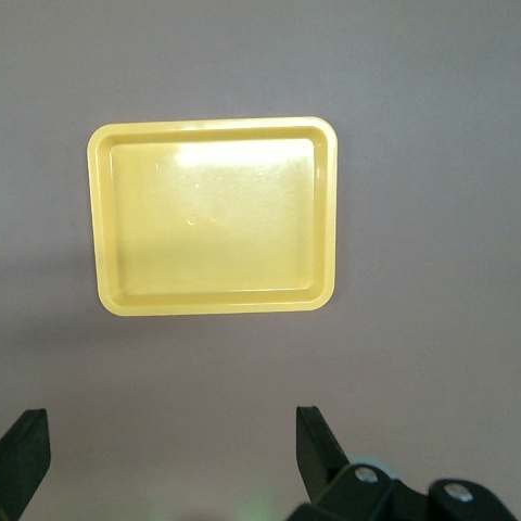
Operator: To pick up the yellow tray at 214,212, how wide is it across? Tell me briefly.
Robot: That'd be about 328 mm.
